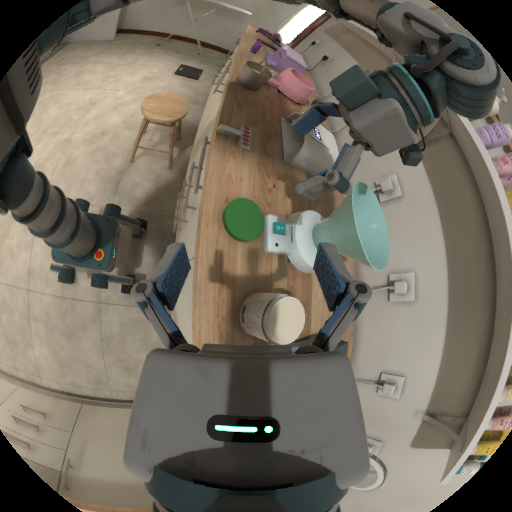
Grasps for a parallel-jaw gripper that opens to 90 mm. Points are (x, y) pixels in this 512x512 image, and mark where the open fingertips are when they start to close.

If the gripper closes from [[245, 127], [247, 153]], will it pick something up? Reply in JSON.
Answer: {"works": true}

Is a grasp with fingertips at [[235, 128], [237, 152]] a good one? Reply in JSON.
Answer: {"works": true}

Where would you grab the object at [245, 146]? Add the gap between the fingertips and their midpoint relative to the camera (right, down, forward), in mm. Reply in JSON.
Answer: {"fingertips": [[232, 125], [256, 137]], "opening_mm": 69, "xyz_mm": [-28, -314, 397]}

